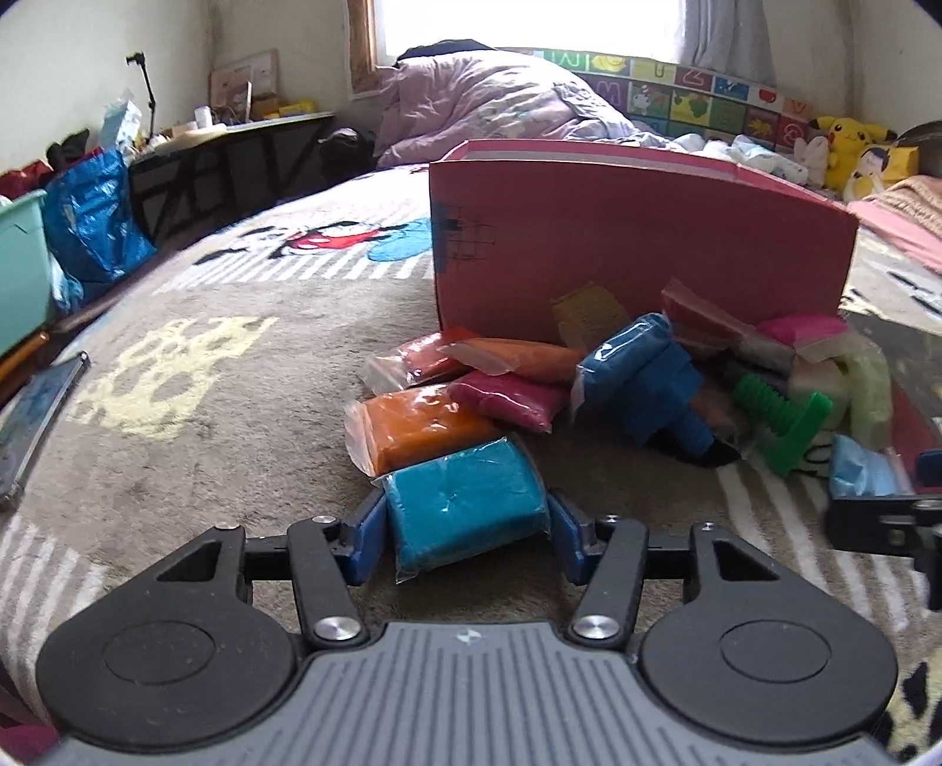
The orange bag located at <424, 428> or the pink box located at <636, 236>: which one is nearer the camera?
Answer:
orange bag
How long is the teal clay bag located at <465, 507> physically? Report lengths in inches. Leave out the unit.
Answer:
1.9
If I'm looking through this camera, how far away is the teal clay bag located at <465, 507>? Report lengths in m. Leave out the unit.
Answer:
0.126
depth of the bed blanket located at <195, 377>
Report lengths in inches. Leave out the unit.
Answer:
9.1
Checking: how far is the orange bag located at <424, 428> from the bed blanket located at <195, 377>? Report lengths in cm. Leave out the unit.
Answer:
16.3
